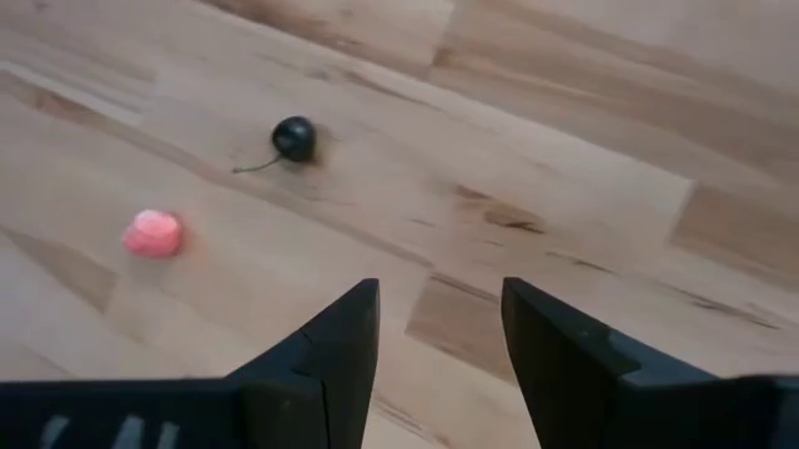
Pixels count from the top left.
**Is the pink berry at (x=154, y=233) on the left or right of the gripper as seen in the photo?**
Relative to the gripper, the pink berry at (x=154, y=233) is on the left.

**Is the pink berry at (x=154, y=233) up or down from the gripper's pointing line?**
For pointing at the pink berry at (x=154, y=233), the required vertical shift in the gripper's frame is down.

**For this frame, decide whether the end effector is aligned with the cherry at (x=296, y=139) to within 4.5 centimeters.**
nope

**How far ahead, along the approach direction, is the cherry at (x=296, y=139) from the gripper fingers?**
The approach depth from the fingertips to the cherry at (x=296, y=139) is about 12.4 centimeters.

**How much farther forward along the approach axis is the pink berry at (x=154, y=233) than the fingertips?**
The approach depth from the fingertips to the pink berry at (x=154, y=233) is about 12.6 centimeters.

